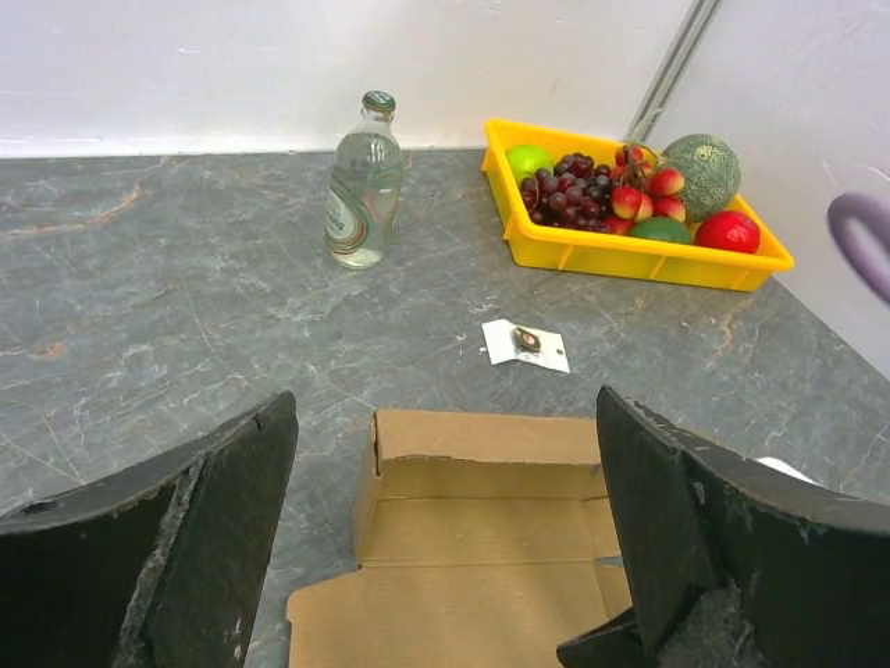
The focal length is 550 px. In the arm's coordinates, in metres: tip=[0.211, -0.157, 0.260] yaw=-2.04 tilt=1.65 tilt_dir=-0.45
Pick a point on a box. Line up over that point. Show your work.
Box: pixel (490, 557)
Going straight down, the gripper lands at: (350, 657)
Error right in the picture ≈ 0.090 m
Error up in the picture ≈ 0.069 m
Picture right, in the arm's axes = (cos(yaw), sin(yaw)) = (cos(-2.04), sin(-2.04)) = (-0.452, -0.892)
Picture up, in the arm's axes = (-sin(yaw), cos(yaw)) = (0.892, -0.452)
Move = error right * picture right + error up * picture up = 0.090 * (-0.452, -0.892) + 0.069 * (0.892, -0.452) = (0.021, -0.111) m
Goal = tip + move = (0.211, -0.157) + (0.021, -0.111) = (0.232, -0.268) m
Distance to move = sqrt(0.021^2 + (-0.111)^2) = 0.113 m
Already lined up (within 0.02 m)? 0.113 >= 0.02, so no
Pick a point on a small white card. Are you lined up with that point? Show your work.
Small white card: pixel (511, 341)
Going straight down, the gripper lands at: (350, 657)
Error right in the picture ≈ 0.119 m
Error up in the picture ≈ 0.278 m
Picture right, in the arm's axes = (cos(yaw), sin(yaw)) = (cos(-2.04), sin(-2.04)) = (-0.452, -0.892)
Picture up, in the arm's axes = (-sin(yaw), cos(yaw)) = (0.892, -0.452)
Move = error right * picture right + error up * picture up = 0.119 * (-0.452, -0.892) + 0.278 * (0.892, -0.452) = (0.194, -0.232) m
Goal = tip + move = (0.211, -0.157) + (0.194, -0.232) = (0.405, -0.389) m
Distance to move = sqrt(0.194^2 + (-0.232)^2) = 0.302 m
Lined up (within 0.02 m)? 0.302 >= 0.02, so no
